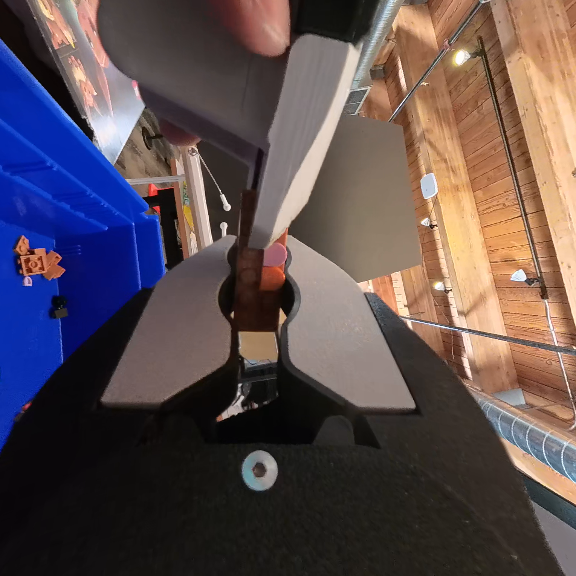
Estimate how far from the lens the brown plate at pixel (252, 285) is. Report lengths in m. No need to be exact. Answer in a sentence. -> The depth of the brown plate at pixel (252, 285) is 0.10 metres.
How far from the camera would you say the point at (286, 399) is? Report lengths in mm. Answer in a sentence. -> In camera coordinates, the point at (286, 399) has a depth of 80 millimetres.
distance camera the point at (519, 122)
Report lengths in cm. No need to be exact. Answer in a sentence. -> The depth of the point at (519, 122) is 268 centimetres.
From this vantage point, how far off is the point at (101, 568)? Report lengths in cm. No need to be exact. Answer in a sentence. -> Measured from the camera, the point at (101, 568) is 4 centimetres away.
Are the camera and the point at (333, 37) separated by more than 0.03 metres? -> yes
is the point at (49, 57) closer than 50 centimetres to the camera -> yes
